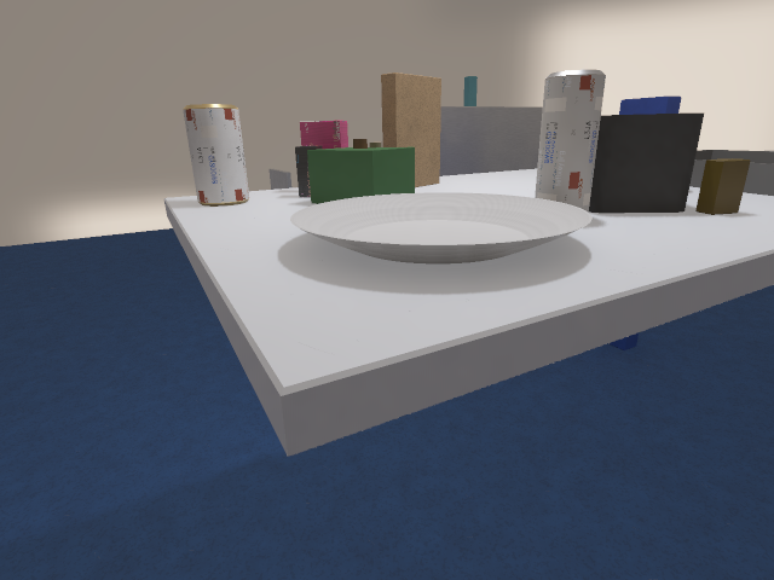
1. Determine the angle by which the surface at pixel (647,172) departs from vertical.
~0 degrees.
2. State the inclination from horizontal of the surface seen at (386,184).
~90 degrees.
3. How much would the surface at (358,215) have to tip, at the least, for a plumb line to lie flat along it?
~63 degrees.
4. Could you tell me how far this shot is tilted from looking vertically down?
~71 degrees.
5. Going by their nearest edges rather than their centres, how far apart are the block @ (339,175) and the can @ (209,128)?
~90 millimeters.
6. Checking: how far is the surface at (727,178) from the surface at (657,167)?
~63 millimeters.
